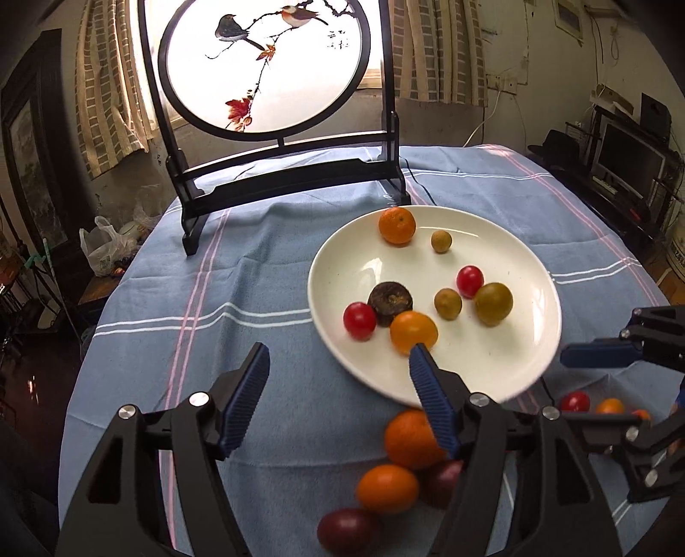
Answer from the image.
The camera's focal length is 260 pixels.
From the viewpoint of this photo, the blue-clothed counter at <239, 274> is two hundred eighty-five millimetres away.
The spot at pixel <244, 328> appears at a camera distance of two hundred forty-five millimetres.
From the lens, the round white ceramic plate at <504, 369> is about one hundred eighty-three millimetres away.
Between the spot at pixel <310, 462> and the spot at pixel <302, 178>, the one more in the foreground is the spot at pixel <310, 462>.
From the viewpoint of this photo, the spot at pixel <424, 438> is one hundred thirty-five millimetres away.
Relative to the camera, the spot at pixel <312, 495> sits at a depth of one hundred thirty-nine millimetres.
